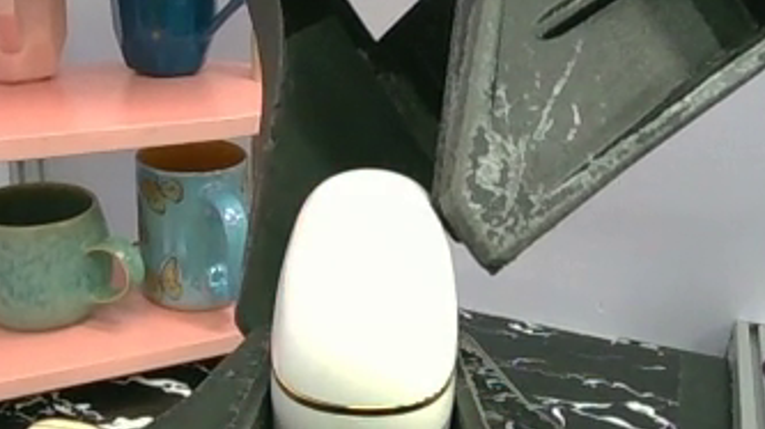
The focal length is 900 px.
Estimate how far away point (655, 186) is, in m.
0.77
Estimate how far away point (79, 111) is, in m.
0.60
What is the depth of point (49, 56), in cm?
64.9
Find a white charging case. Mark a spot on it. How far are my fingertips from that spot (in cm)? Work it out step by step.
Where the fingertips would meet: at (359, 356), depth ≈ 14.9 cm
White charging case: at (364, 333), depth ≈ 10.3 cm
Ahead = object depth − fingertip depth = 10.3 − 14.9 = -4.6 cm
Right of the fingertips ≈ 0.1 cm
Down from the fingertips ≈ -0.9 cm
Distance = √(ahead² + right² + down²) = √((-4.6)² + 0.1² + (-0.9)²) = 4.7 cm
